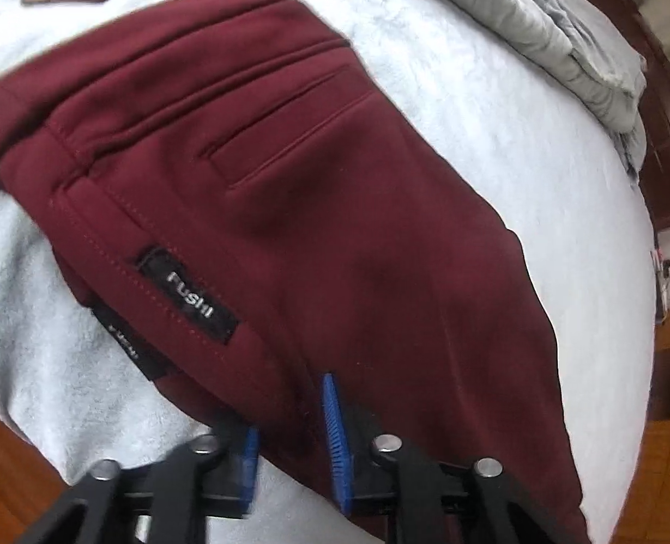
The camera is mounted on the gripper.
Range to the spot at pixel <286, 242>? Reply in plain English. The estimated depth of the spot at pixel <286, 242> from the camera is 16.6 centimeters.
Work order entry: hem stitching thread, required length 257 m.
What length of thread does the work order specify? 257 m
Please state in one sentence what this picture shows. A dark red garment with black labels lies on a pale, fabric-covered surface, with the blue-tipped jaws of a gripper in the foreground.
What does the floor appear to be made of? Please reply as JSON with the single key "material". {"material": "wood"}
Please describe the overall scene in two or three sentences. A maroon garment, apparently a pair of trousers, is spread across a bed with a light-coloured cover. A black gripper with blue pads reaches in from the bottom of the view, and a folded grey textile rests near the upper right. Brown wooden flooring is visible beyond the edges of the bed.
